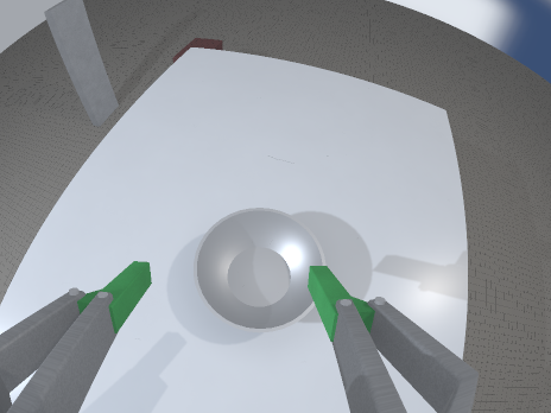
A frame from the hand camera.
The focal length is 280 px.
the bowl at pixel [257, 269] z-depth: 0.26 meters.
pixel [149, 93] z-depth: 0.39 meters.
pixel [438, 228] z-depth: 0.30 meters.
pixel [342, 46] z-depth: 2.02 meters.
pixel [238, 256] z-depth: 0.26 meters.
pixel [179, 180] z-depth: 0.31 meters.
